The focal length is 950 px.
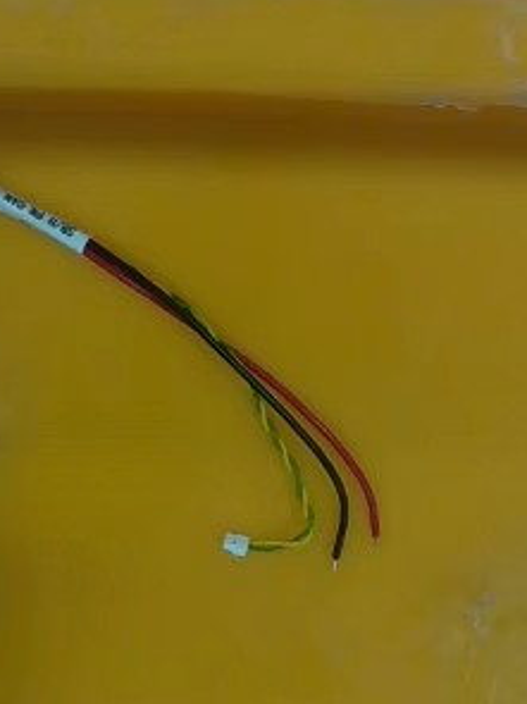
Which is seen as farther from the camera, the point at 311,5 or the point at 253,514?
the point at 253,514

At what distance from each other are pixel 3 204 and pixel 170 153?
3.9 cm

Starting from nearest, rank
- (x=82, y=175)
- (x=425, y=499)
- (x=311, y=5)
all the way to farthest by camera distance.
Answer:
(x=311, y=5) → (x=82, y=175) → (x=425, y=499)

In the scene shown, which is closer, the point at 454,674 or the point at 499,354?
the point at 499,354

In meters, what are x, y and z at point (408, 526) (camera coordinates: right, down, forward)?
(0.036, 0.043, 0.231)

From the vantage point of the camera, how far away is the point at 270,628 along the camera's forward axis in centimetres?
23.9

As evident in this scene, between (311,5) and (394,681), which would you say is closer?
(311,5)

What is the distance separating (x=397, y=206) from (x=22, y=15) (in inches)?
3.87

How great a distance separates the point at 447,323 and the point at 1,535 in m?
0.120

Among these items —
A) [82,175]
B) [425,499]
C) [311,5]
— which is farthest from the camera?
[425,499]

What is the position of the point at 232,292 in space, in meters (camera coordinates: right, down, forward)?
(-0.007, -0.014, 0.216)

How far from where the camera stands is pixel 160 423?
0.735 ft

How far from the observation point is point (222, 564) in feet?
0.767

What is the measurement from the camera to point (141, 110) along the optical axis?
0.205 meters

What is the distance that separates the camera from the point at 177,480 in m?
0.228

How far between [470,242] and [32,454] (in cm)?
11.4

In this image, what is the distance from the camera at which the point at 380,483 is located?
8.97 inches

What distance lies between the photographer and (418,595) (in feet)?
0.774

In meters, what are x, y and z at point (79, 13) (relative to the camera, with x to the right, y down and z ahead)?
(-0.027, -0.050, 0.139)

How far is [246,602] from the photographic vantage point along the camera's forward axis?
0.777ft

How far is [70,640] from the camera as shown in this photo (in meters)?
0.240

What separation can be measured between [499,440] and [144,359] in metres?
0.087

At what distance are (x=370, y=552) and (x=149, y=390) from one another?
0.223 feet
